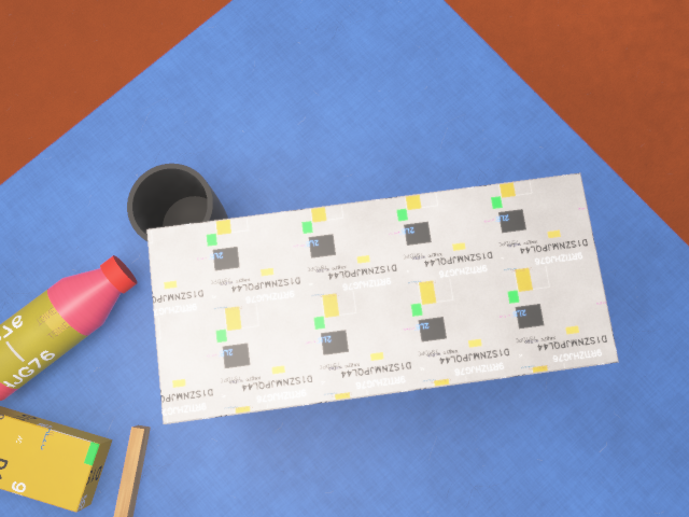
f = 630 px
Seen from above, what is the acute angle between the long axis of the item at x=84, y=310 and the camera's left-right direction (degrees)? 39°
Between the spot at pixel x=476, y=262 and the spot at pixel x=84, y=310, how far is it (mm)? 314 mm
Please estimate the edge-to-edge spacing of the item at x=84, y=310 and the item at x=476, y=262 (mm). 59 mm
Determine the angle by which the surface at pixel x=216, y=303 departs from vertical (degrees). 90°
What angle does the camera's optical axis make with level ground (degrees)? 81°
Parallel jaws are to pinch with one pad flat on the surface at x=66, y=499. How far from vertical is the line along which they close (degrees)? 0°
